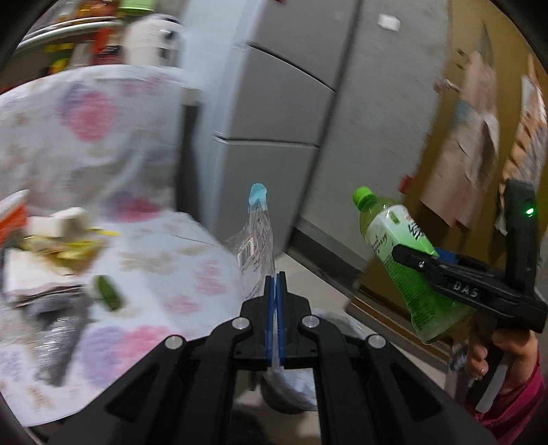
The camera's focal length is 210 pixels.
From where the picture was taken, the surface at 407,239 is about 18 cm away.
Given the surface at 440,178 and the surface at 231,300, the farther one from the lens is the surface at 440,178.
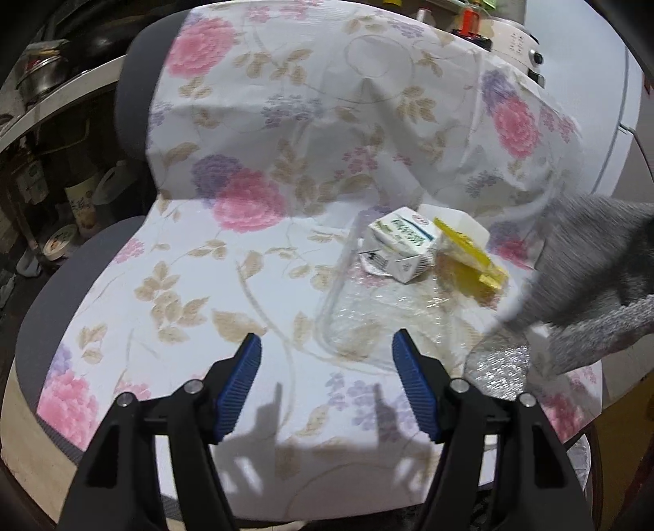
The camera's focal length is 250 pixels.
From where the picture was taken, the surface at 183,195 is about 32 cm away.
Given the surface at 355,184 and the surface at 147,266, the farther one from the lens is the surface at 355,184.
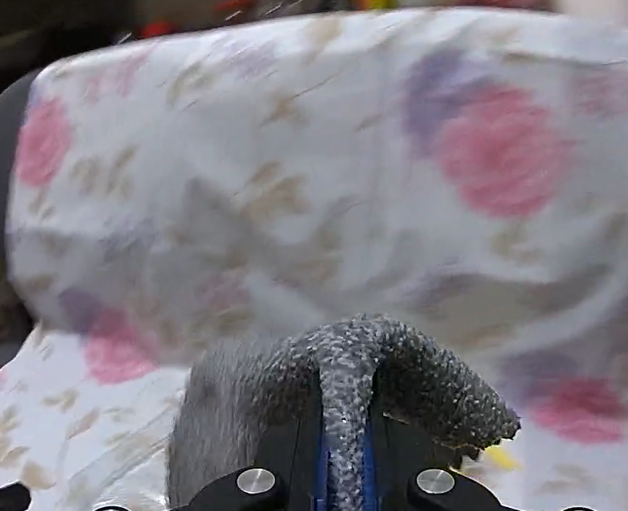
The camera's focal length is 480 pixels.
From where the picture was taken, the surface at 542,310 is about 37 cm away.
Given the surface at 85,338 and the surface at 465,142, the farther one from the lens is the surface at 85,338.
